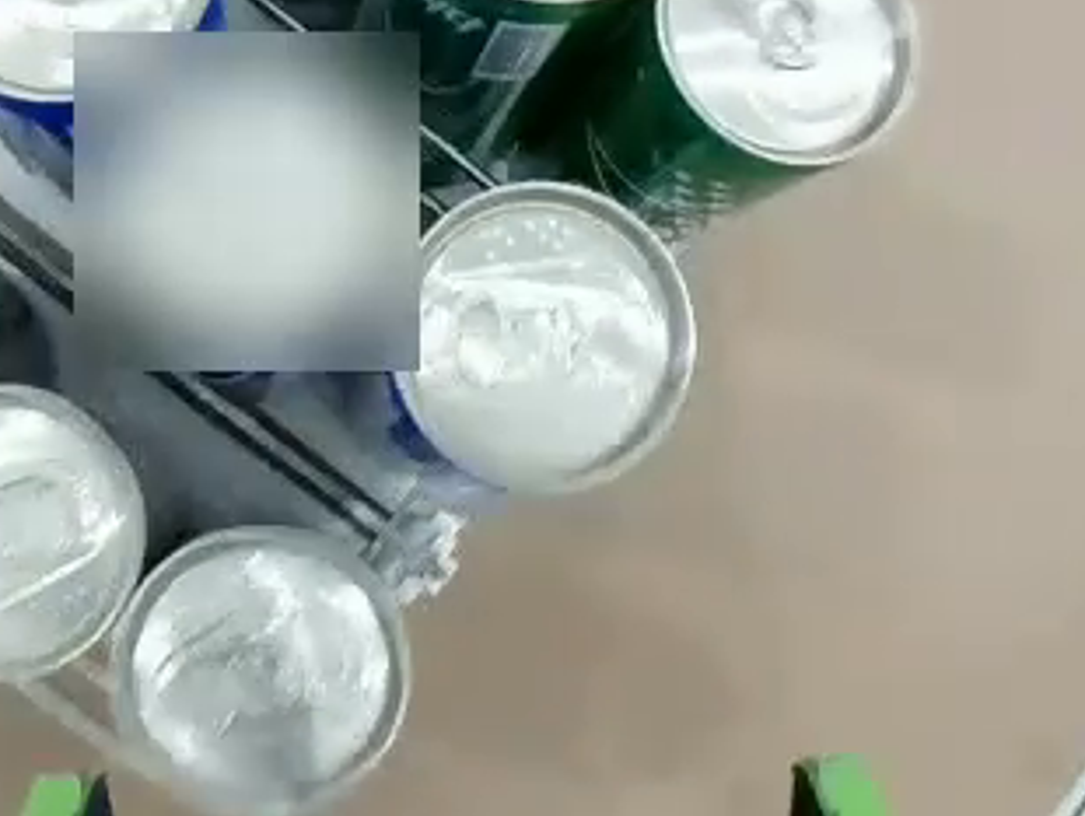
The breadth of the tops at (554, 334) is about 4.7 cm.
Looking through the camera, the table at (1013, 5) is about 38.4 cm away.
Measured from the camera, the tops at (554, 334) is 21.0 cm away.
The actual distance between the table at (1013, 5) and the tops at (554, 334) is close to 27.3 cm.
